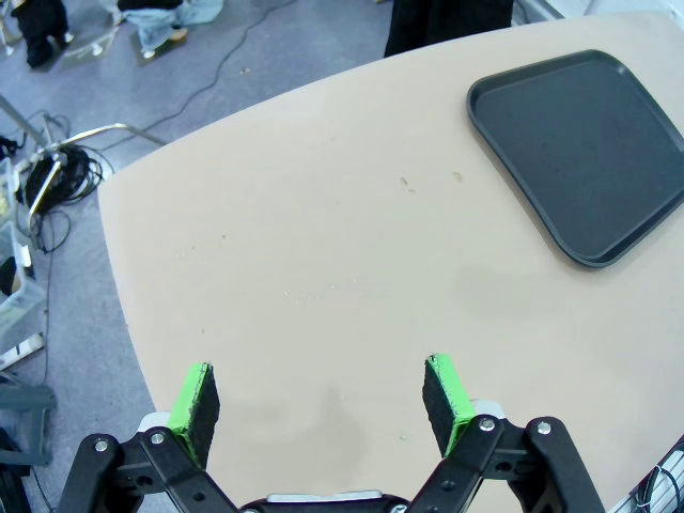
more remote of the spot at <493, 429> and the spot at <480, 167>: the spot at <480, 167>
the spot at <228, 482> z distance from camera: 0.315 m
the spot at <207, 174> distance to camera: 0.412 m
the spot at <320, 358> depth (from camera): 0.348 m
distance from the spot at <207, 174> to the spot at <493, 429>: 0.396 m
